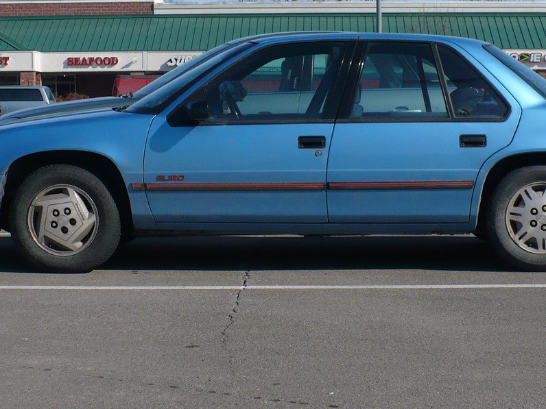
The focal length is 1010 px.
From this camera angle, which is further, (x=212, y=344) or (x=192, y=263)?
(x=192, y=263)

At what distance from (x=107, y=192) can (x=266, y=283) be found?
50.8 inches

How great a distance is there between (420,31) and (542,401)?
4773 centimetres

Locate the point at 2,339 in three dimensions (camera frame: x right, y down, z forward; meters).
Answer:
(-1.42, 0.71, 5.42)

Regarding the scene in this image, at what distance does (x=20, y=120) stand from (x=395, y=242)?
3253 mm

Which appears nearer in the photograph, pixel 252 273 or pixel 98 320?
pixel 98 320

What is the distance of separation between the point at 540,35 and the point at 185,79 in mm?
46904

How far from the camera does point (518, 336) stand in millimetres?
5381

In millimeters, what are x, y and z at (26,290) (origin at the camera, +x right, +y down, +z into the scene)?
(-1608, 563, 6703)

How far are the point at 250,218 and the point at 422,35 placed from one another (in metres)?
1.97

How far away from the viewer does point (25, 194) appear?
717cm

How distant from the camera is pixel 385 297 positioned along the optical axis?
6383mm

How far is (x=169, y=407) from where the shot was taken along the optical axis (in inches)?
168

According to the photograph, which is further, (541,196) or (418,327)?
(541,196)

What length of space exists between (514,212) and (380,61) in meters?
1.44

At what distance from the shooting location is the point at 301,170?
22.9ft

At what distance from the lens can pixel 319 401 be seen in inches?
170

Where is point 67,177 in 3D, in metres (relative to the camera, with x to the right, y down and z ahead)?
(-1.43, -0.19, 7.12)

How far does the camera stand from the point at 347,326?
5.63 m

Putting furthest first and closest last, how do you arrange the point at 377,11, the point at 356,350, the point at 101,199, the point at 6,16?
1. the point at 6,16
2. the point at 377,11
3. the point at 101,199
4. the point at 356,350

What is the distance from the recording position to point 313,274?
7207 mm

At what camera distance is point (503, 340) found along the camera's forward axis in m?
5.31

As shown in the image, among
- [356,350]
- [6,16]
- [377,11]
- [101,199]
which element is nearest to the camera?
[356,350]
